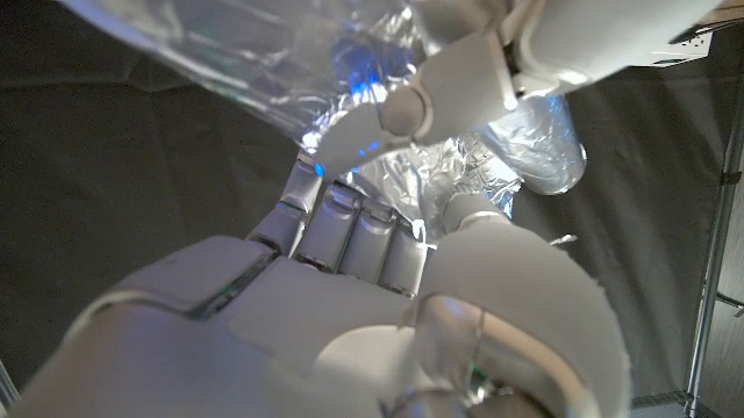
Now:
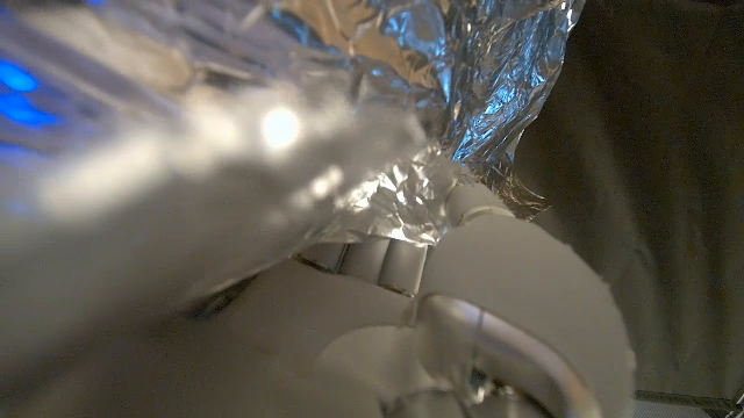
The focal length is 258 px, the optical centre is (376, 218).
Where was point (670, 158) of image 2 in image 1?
[570, 199]
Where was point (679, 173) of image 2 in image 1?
[580, 209]
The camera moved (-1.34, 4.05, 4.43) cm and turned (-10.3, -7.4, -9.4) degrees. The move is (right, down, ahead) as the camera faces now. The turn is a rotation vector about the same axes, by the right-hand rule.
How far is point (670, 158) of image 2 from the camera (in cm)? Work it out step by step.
In image 1: (570, 199)
Lens distortion: small
With the camera's turn undone = (570, 199) rotated by (10.3, 7.4, 9.4) degrees = (638, 186)
Shift in x = 638 − 670 = -32 px
Pixels from centre = 638 − 376 = 262 px
Depth = (focal length × move right − pixels from centre × move ahead) ÷ shift = (258 × (-1.34) − 262 × 4.43) ÷ (-32) = (-345.72 − 1160.66) ÷ (-32) = -1506.38 ÷ (-32) = 47.1 cm
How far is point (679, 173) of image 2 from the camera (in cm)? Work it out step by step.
In image 1: (580, 209)
Lens distortion: small
With the camera's turn undone = (580, 209) rotated by (10.3, 7.4, 9.4) degrees = (646, 199)
Shift in x = 646 − 679 = -33 px
Pixels from centre = 646 − 376 = 270 px
Depth = (focal length × move right − pixels from centre × move ahead) ÷ shift = (258 × (-1.34) − 270 × 4.43) ÷ (-33) = (-345.72 − 1196.1) ÷ (-33) = -1541.82 ÷ (-33) = 46.7 cm
